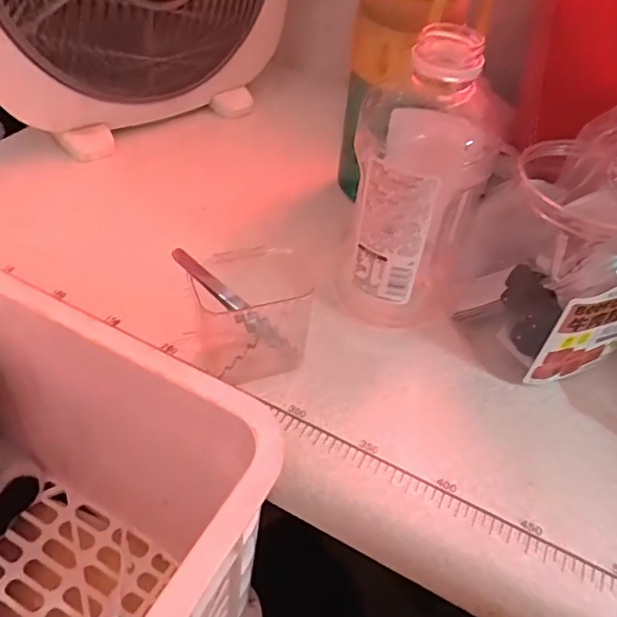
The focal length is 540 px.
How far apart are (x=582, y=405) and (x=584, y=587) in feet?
0.411

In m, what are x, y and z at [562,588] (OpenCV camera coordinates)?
(0.136, 0.150, 0.291)

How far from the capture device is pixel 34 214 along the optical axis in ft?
1.567

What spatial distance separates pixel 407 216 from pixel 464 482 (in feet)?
0.542

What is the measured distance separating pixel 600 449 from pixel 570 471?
0.032 metres

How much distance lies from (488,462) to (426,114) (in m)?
0.219

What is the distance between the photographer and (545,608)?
29.0 cm

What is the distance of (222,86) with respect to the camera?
23.68 inches

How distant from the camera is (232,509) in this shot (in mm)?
252

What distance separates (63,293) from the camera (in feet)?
1.352

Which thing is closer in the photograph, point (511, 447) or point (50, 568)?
point (511, 447)

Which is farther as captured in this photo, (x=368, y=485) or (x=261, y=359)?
(x=261, y=359)

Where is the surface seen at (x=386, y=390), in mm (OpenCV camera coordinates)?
(54, 57, 376)

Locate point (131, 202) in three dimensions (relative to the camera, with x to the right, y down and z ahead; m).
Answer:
(-0.163, -0.098, 0.501)

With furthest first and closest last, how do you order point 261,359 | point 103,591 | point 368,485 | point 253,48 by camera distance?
1. point 253,48
2. point 103,591
3. point 261,359
4. point 368,485

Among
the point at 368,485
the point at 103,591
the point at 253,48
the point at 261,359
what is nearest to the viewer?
the point at 368,485

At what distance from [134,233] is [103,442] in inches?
7.00

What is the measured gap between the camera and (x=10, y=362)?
402mm

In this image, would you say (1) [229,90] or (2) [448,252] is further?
(1) [229,90]

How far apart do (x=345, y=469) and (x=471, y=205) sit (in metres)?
0.192

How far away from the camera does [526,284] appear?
351mm

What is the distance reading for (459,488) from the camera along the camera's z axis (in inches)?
12.88

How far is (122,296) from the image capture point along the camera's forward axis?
0.414 m
